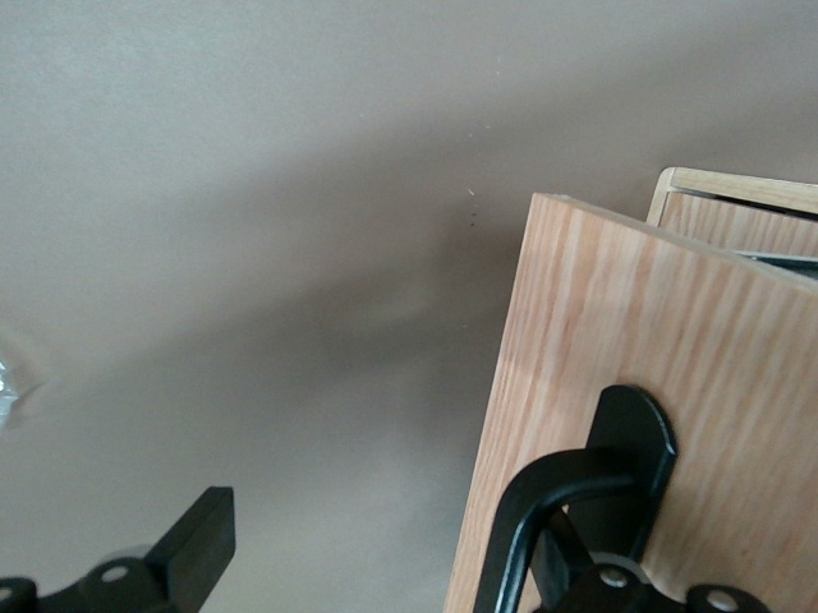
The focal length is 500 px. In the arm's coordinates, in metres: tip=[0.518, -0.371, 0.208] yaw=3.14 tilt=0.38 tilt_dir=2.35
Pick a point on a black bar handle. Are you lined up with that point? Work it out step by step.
Black bar handle: at (531, 512)
Going straight down, the gripper lands at: (313, 274)
Offset right in the picture ≈ 0.034 m
Offset up in the picture ≈ 0.013 m (as if seen from straight overhead; perspective puts the point's pixel below the landing spot)
Picture right, in the arm's axes = (cos(yaw), sin(yaw)) = (cos(3.14), sin(3.14)) = (-1.000, 0.002)
Picture up, in the arm's axes = (-sin(yaw), cos(yaw)) = (-0.002, -1.000)
Move = offset right × picture right + offset up × picture up = 0.034 × (-1.000, 0.002) + 0.013 × (-0.002, -1.000) = (-0.034, -0.013) m
New position = tip + move = (0.518, -0.371) + (-0.034, -0.013) = (0.484, -0.384) m
Distance to move = √((-0.034)² + (-0.013)²) = 0.036 m
Lined up (within 0.02 m)? 0.036 ≥ 0.02, so no
